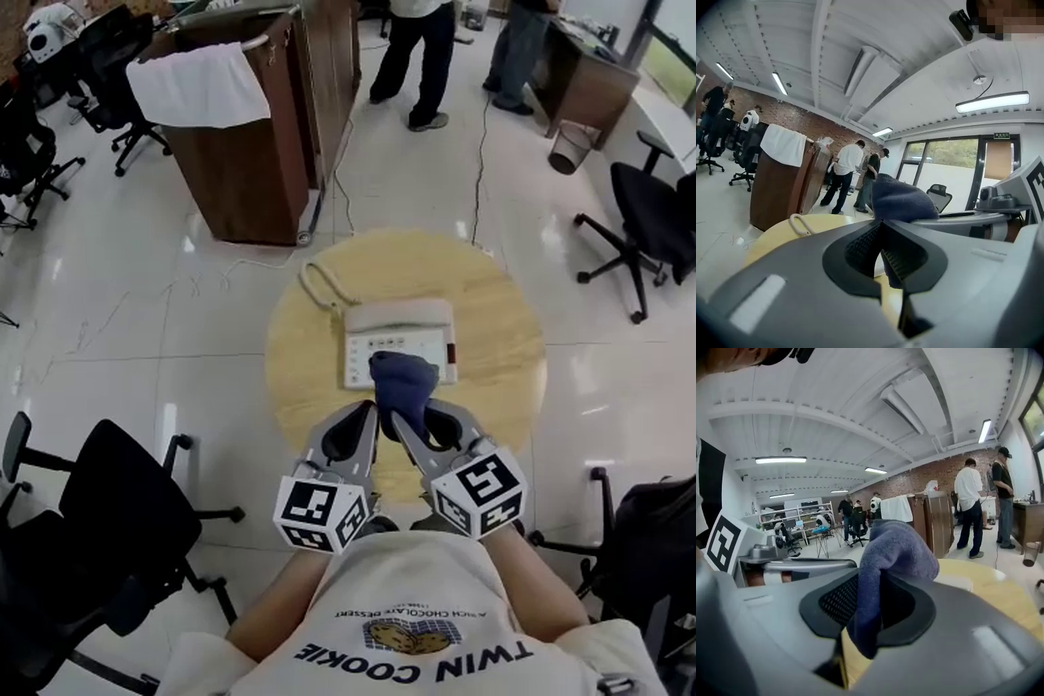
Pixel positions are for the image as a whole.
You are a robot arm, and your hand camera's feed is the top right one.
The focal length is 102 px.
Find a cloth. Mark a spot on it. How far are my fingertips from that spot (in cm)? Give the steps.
Where the fingertips would meet: at (886, 217), depth ~ 11.0 cm
Cloth: at (899, 199), depth ~ 11.8 cm
Ahead = object depth - fingertip depth = 11.8 - 11.0 = 0.8 cm
Right of the fingertips ~ 1.6 cm
Down from the fingertips ~ -1.9 cm
Distance = sqrt(ahead**2 + right**2 + down**2) = sqrt(0.8**2 + 1.6**2 + (-1.9)**2) = 2.6 cm
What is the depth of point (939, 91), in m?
1.532
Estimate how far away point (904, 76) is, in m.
1.493
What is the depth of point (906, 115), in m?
2.713
